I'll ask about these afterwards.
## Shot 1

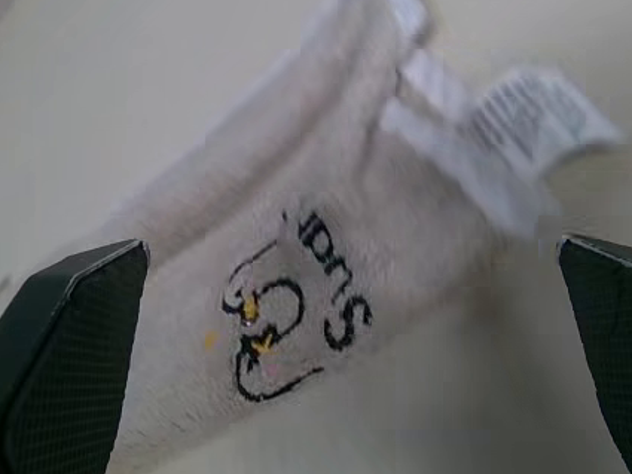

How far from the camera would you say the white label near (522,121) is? 0.133 m from the camera.
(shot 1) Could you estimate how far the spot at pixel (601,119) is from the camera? About 0.124 m.
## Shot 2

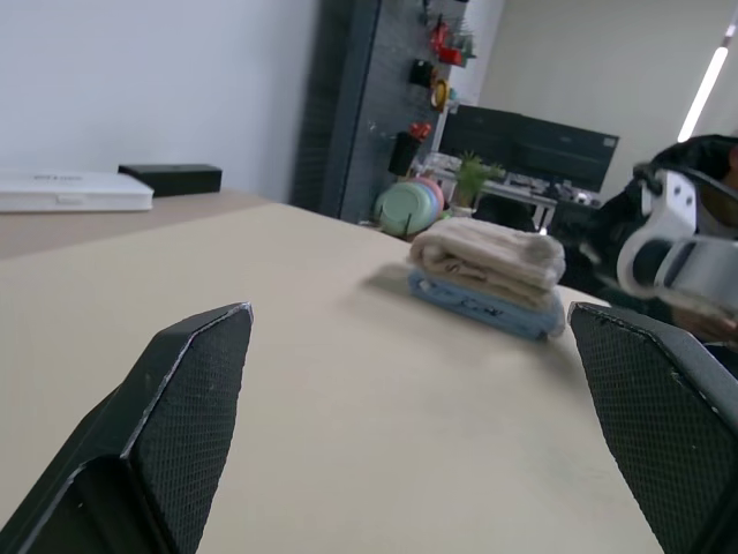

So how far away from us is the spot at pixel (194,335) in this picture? Depth: 0.076 m.
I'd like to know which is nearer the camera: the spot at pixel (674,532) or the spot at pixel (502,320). Looks like the spot at pixel (674,532).
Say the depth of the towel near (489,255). About 0.468 m.
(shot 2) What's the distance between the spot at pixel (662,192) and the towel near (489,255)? Best guess: 0.160 m.
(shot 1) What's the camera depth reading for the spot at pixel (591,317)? Approximately 0.092 m.
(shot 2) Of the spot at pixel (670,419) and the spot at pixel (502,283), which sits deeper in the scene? The spot at pixel (502,283) is the more distant one.
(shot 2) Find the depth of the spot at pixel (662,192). Maybe 0.377 m.
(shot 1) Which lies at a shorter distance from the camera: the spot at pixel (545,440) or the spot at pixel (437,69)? The closer one is the spot at pixel (545,440).
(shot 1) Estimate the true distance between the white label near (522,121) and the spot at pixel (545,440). roughly 0.068 m
